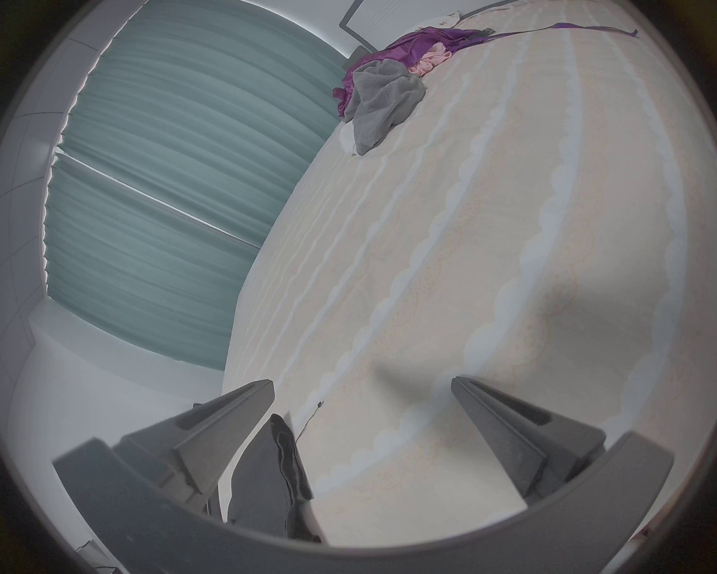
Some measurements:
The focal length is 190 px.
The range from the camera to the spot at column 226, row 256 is 1387 mm.
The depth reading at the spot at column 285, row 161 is 1217 mm.
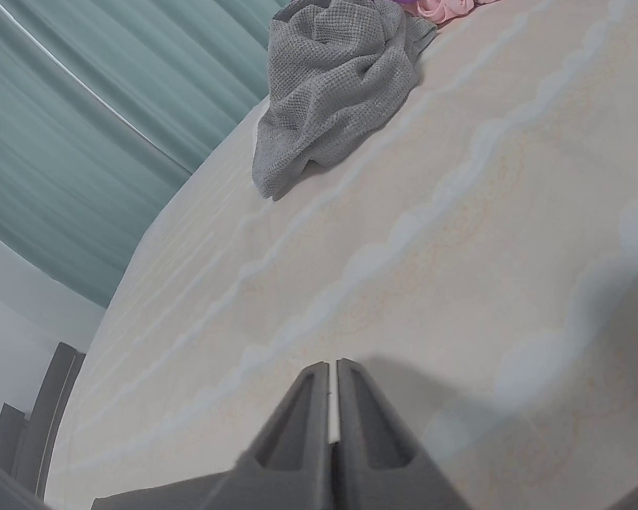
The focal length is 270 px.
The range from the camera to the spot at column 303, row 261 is 164 mm.
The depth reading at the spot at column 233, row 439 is 125 mm.
